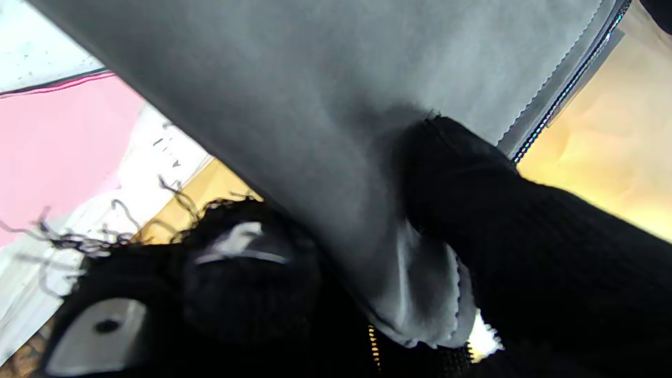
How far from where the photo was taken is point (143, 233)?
0.519m

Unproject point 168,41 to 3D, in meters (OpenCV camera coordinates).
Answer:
(-0.031, -0.027, 0.070)

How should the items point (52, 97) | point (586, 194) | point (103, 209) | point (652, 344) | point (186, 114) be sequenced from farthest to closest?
point (586, 194) > point (103, 209) > point (52, 97) > point (186, 114) > point (652, 344)

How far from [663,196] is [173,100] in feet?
3.050

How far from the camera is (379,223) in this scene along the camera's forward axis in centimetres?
9.0

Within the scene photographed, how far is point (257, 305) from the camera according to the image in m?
0.061

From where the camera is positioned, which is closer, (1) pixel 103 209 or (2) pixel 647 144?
(1) pixel 103 209

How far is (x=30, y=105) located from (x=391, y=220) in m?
0.191

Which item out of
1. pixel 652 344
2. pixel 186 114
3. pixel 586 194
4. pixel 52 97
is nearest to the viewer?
pixel 652 344

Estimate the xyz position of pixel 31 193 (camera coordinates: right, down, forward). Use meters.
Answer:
(-0.193, 0.003, 0.237)

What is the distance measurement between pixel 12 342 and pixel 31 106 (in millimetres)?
379

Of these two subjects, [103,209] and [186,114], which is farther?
[103,209]

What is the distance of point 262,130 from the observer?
8.0 centimetres

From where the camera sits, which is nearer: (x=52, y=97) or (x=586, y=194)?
(x=52, y=97)

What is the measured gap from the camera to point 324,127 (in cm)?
8.9

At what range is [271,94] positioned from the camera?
0.081 metres

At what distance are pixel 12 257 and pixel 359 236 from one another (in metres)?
0.317

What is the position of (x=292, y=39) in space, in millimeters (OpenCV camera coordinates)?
(-10, -33, 85)

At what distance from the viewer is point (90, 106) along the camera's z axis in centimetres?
22.3

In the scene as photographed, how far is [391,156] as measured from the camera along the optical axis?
99mm

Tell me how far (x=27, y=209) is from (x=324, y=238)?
0.846 feet

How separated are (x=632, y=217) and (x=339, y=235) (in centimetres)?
81.4

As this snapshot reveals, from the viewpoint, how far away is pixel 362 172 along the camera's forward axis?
9.2 cm
